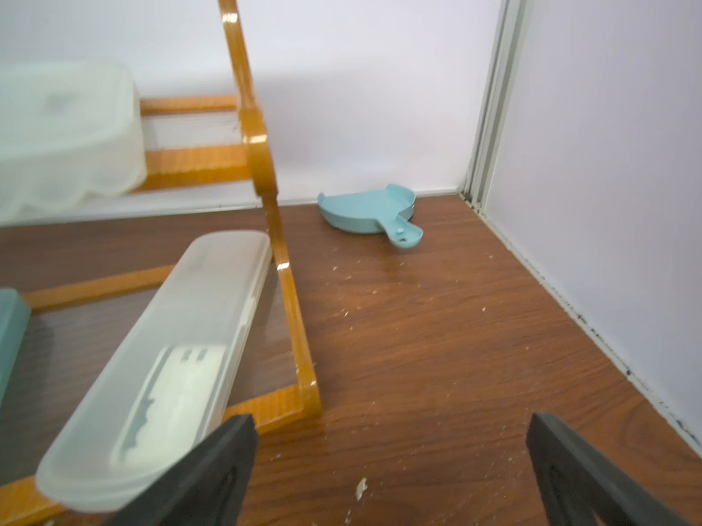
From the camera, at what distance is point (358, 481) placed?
0.18 metres

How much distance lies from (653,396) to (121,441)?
367 mm

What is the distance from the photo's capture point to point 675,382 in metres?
0.22

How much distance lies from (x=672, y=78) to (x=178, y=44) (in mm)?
499

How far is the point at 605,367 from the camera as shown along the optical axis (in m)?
0.23

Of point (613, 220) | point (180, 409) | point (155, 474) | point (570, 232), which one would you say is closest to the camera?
point (155, 474)

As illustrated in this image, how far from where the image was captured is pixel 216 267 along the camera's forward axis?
0.29 m

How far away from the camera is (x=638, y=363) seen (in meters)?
0.25

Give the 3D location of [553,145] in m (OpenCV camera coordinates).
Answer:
(0.255, -0.137, 0.347)

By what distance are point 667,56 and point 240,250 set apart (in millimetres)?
406

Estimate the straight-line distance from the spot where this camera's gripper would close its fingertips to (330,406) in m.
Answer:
0.14

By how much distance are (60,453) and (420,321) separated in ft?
0.83

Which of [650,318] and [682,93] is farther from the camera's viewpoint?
[650,318]

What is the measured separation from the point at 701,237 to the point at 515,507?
0.23m

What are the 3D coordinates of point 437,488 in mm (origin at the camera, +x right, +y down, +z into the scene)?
(53, 129, 176)

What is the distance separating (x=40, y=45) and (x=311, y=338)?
0.44 metres

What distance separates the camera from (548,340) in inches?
10.10

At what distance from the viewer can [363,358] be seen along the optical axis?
25.3 centimetres

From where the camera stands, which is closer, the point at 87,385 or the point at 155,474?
the point at 155,474

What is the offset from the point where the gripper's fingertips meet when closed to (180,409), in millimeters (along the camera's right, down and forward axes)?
(-109, 30, 89)

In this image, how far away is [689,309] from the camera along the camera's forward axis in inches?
8.33

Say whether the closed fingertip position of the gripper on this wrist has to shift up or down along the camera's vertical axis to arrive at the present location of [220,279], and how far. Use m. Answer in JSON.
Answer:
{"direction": "up", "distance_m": 0.037}

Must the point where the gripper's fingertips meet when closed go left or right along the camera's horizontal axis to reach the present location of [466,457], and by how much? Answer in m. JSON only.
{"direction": "right", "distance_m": 0.067}

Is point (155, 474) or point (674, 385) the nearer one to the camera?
point (155, 474)

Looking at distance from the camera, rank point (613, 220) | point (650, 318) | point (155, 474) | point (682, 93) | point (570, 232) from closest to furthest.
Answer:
point (155, 474) < point (682, 93) < point (650, 318) < point (613, 220) < point (570, 232)

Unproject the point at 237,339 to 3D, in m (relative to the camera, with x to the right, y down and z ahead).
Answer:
(-0.082, 0.052, 0.223)

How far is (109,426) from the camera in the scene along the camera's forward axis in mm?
180
